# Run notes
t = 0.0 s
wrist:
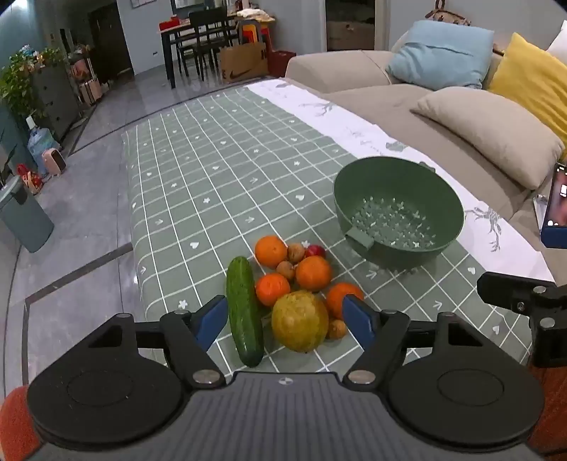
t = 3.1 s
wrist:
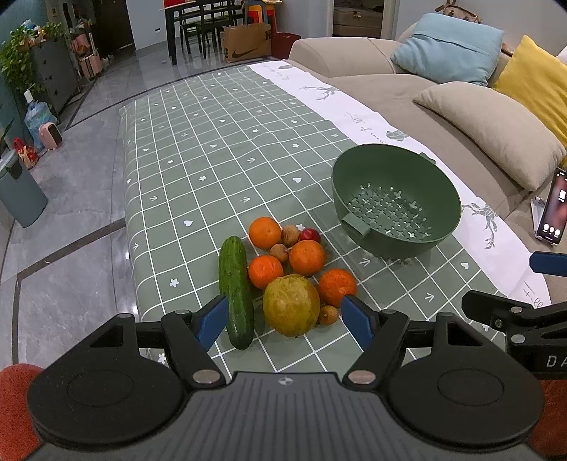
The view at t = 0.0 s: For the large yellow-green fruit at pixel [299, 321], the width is 0.062m.
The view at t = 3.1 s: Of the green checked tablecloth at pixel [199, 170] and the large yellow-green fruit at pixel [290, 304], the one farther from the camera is the green checked tablecloth.
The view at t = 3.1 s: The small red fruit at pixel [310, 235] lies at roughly 0.354m from the camera.
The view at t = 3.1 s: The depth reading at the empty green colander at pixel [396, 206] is 0.416m.
